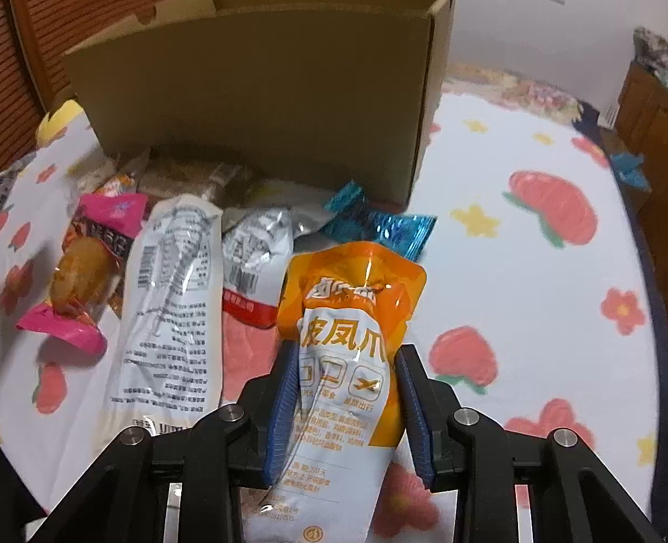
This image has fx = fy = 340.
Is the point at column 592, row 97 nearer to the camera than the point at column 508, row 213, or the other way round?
point at column 508, row 213
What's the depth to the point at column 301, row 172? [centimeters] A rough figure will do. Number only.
21
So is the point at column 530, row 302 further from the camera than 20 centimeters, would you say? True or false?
False.
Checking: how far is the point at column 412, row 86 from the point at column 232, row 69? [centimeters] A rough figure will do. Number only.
10
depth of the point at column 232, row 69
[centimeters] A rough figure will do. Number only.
16
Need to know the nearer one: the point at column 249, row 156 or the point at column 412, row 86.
point at column 412, row 86
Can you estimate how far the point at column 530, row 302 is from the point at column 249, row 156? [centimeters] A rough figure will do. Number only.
20
